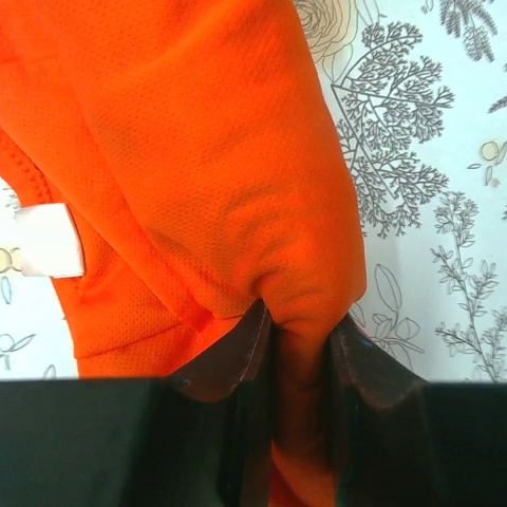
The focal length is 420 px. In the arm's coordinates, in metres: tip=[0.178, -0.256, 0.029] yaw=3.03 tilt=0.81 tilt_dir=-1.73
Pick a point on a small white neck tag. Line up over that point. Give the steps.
Small white neck tag: pixel (49, 241)
Going straight down, the gripper lands at: (301, 307)
Gap right in the image ≈ -0.089 m
Gap up in the image ≈ 0.023 m
Image right, in the arm's axes = (cos(yaw), sin(yaw)) = (cos(3.03), sin(3.03)) = (-0.994, 0.111)
Image up, in the arm's axes = (-sin(yaw), cos(yaw)) = (-0.111, -0.994)
Move = gap right × image right + gap up × image up = -0.089 × (-0.994, 0.111) + 0.023 × (-0.111, -0.994) = (0.086, -0.033) m
Goal = tip + move = (0.178, -0.256) + (0.086, -0.033) = (0.264, -0.289) m
Distance to move = √(0.086² + (-0.033)²) = 0.092 m
Lined up before the move (within 0.02 m)? 0.092 ≥ 0.02, so no
